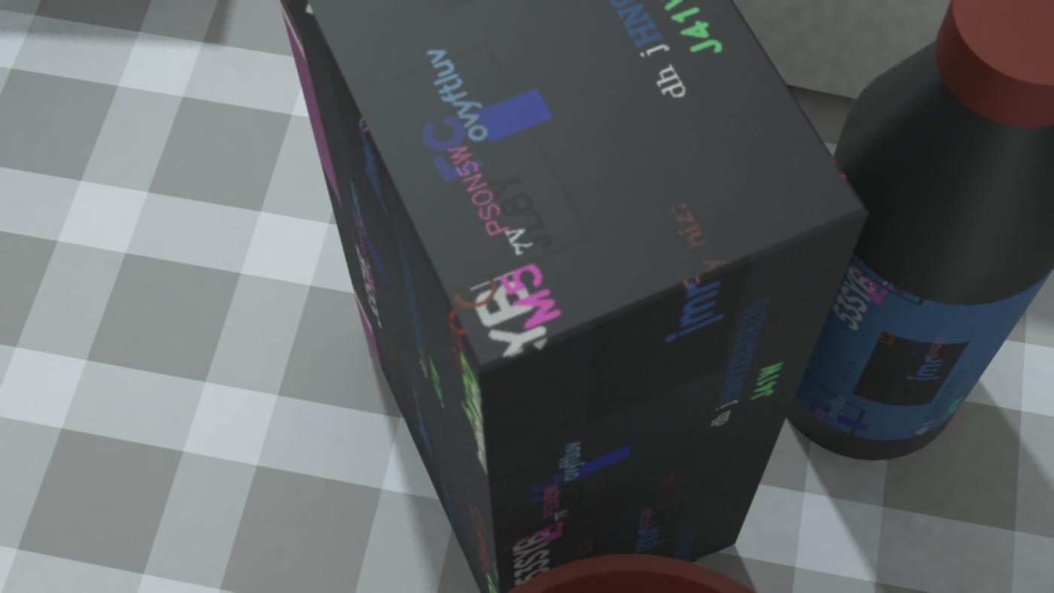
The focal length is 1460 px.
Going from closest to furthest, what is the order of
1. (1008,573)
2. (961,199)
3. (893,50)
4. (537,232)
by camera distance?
(537,232)
(961,199)
(1008,573)
(893,50)

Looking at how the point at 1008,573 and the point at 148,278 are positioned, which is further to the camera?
the point at 148,278

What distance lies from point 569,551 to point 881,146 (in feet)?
0.34

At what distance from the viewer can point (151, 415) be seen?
38.7 cm

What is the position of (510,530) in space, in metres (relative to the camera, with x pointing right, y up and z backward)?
(-0.003, -0.045, -0.277)

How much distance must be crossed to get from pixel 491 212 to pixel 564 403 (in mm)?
35

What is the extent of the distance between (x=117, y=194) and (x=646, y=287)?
24.7cm

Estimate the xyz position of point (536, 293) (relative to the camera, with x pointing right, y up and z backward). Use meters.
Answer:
(0.001, 0.000, -0.212)

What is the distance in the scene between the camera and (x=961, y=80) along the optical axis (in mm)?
257

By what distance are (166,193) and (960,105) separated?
238 mm

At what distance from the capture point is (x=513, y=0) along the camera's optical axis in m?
0.24

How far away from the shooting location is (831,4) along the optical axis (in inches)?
15.35

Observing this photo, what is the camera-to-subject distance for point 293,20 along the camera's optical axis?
10.28 inches

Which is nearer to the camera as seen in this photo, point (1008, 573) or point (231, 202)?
point (1008, 573)

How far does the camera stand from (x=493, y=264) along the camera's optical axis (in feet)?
0.70

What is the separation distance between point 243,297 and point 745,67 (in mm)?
209

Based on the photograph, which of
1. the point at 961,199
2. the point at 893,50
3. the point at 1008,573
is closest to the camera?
the point at 961,199

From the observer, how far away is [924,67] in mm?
274

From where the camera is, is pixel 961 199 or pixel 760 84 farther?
pixel 961 199

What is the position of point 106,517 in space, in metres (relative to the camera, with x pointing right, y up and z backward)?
(-0.108, -0.057, -0.374)

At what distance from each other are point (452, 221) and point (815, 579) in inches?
7.43

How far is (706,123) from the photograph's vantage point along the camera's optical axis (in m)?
0.23

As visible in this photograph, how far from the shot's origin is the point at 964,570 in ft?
1.20
